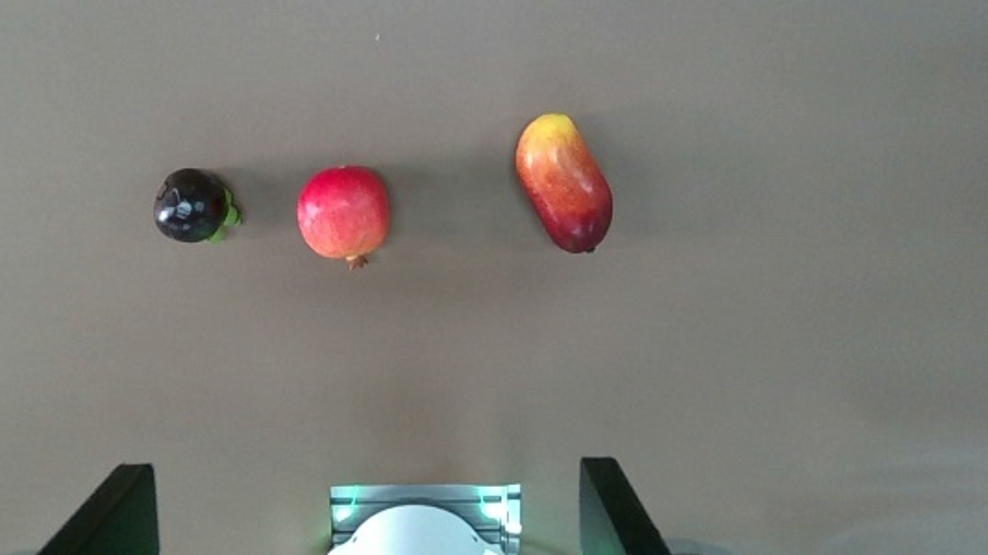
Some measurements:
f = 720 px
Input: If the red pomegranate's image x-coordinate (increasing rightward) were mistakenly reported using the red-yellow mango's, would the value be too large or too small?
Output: too large
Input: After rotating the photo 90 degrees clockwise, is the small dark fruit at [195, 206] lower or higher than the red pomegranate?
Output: higher
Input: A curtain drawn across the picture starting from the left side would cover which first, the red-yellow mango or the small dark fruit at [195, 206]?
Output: the small dark fruit
